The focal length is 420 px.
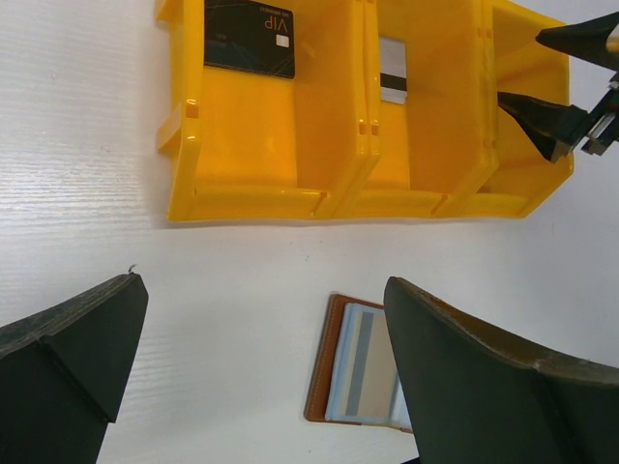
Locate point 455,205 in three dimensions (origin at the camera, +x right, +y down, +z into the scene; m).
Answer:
(0.125, -0.023, 0.372)

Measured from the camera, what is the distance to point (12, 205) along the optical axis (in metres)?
0.234

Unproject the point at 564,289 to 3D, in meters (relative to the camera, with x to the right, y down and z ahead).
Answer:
(0.310, 0.070, 0.533)

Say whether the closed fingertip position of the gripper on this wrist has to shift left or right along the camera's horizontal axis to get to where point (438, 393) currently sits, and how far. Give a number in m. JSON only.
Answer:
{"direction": "right", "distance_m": 0.047}

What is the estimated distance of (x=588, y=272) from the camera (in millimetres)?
564

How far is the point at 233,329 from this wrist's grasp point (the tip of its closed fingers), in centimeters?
17.1

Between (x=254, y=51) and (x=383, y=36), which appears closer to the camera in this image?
(x=254, y=51)

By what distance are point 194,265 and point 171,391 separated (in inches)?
3.48

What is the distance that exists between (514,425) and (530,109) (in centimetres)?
34.6

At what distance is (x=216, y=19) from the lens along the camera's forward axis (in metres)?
0.298

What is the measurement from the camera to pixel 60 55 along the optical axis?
9.88 inches

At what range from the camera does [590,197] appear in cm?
57.3

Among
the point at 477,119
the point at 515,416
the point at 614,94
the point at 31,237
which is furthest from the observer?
the point at 477,119

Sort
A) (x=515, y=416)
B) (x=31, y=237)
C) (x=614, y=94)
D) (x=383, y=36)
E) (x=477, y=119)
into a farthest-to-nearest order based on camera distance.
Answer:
(x=383, y=36) > (x=477, y=119) > (x=614, y=94) > (x=31, y=237) > (x=515, y=416)

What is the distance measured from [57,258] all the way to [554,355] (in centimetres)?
26.0

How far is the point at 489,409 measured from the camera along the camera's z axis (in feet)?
0.249

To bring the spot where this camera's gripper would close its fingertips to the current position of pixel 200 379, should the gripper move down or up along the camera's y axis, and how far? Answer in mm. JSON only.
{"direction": "down", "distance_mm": 87}

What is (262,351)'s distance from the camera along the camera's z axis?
12.50 inches

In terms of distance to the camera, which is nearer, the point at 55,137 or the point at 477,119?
the point at 55,137

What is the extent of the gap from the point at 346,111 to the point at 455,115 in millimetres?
123

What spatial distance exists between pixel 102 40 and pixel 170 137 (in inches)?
3.63

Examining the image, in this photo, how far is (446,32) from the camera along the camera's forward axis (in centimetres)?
36.3

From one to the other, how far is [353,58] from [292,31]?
8.3 cm

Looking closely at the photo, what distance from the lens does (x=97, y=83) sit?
262 mm

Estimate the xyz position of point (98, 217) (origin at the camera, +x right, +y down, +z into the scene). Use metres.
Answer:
(-0.136, -0.009, 0.259)

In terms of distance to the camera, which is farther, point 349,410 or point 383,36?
point 383,36

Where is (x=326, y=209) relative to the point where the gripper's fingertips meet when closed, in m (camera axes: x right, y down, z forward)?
(0.028, -0.035, 0.158)
